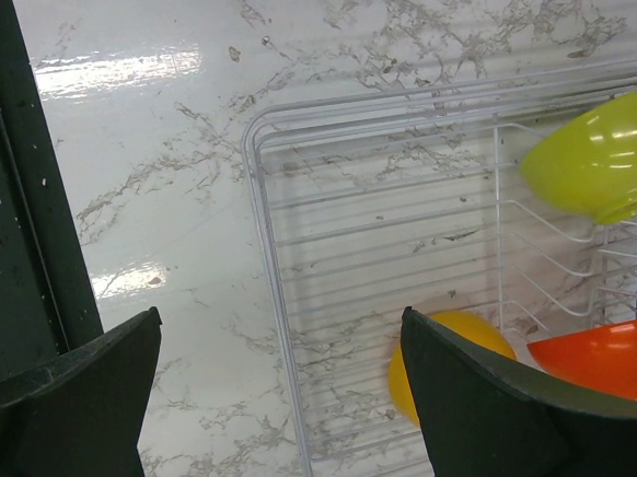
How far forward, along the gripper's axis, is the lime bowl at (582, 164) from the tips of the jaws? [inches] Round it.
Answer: Roughly 6 inches.
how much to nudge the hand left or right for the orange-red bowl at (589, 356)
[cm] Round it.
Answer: Approximately 22 centimeters right.
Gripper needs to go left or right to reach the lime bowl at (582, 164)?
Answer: It's right for the lime bowl at (582, 164).
